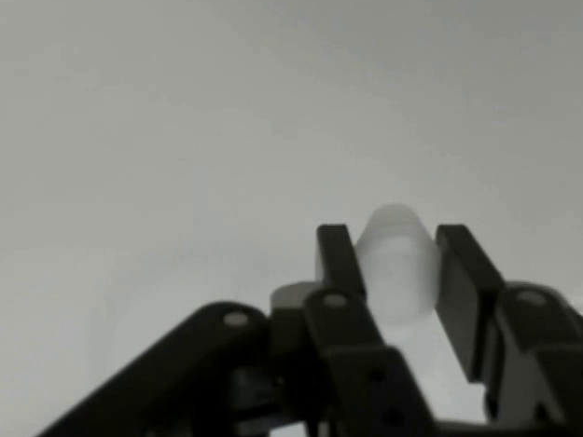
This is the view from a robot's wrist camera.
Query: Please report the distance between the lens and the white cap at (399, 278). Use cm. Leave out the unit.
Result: 16.2
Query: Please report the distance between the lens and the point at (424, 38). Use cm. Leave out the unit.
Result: 20.2
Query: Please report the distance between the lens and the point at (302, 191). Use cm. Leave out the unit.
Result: 22.8
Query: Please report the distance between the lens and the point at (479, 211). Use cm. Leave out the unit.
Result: 22.6
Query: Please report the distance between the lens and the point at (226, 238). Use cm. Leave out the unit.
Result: 23.9
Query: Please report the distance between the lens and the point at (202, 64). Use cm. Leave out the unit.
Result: 21.2
